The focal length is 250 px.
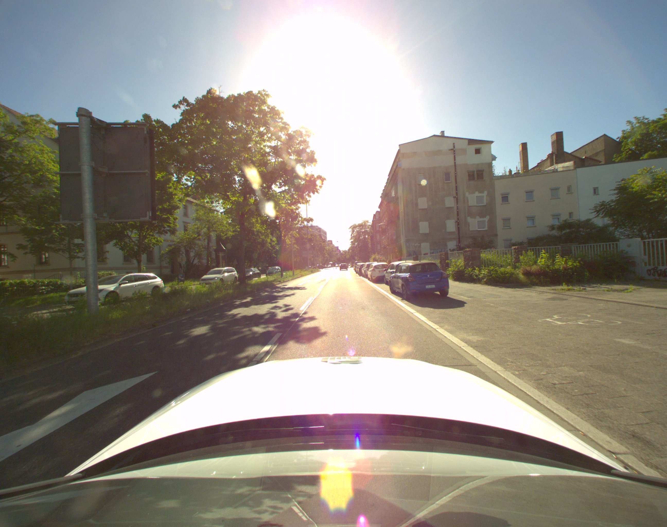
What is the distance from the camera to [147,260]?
3458 centimetres

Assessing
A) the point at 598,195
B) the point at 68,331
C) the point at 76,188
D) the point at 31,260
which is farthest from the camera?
the point at 598,195

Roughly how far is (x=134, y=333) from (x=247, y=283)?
32.2 feet

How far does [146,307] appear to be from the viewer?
7601mm

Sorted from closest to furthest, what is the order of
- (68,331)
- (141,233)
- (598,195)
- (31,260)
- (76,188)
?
(68,331) < (76,188) < (141,233) < (31,260) < (598,195)

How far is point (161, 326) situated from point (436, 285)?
8900 mm

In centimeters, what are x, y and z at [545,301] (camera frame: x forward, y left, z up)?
(735, -611, -115)

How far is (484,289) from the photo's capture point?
34.9 feet

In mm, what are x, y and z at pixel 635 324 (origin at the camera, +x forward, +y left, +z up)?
(4742, -5657, -1178)

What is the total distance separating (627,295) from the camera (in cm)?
734

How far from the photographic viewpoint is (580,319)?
210 inches

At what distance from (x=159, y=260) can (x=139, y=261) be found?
611 inches

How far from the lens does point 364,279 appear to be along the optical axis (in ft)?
74.5

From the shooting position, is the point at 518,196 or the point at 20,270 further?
the point at 518,196

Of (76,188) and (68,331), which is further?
(76,188)

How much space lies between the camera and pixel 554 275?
10.9 meters

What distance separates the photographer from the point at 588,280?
34.8ft

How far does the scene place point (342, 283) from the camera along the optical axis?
59.9ft

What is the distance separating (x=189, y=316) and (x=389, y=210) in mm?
41665

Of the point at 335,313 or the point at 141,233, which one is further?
the point at 141,233

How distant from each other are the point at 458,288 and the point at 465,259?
3890mm

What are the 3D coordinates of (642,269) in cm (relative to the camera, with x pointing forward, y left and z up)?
(1016, -1238, -31)

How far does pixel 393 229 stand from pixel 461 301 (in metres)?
37.4
